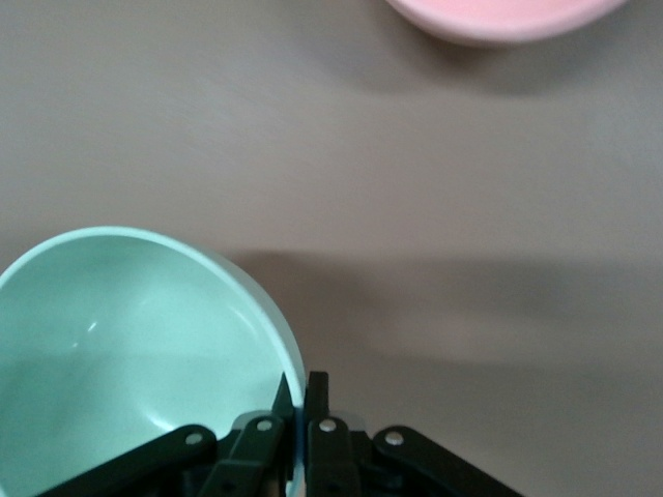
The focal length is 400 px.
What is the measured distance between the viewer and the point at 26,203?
0.784 feet

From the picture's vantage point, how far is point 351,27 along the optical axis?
203 mm

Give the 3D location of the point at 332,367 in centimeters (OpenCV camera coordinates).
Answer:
(-0.1, 6.7, 23.0)

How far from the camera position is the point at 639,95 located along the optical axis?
193 millimetres

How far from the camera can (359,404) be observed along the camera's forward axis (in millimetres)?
231

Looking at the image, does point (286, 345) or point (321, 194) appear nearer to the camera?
point (286, 345)

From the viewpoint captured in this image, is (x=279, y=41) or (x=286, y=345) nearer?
(x=286, y=345)

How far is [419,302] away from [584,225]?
3.68 inches

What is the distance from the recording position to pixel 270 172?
0.219m

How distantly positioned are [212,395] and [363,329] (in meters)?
0.085

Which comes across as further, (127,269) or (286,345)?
(127,269)

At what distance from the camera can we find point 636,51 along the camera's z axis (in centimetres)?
19.1

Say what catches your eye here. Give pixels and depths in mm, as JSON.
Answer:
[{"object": "pink bowl", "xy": [507, 16], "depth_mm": 157}]

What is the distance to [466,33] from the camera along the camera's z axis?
0.150m

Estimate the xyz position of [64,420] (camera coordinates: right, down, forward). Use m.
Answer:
(-0.118, 0.075, 0.174)

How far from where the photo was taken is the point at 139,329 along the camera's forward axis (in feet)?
0.615

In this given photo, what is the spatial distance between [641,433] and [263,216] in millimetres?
237

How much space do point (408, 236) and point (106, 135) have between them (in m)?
0.181
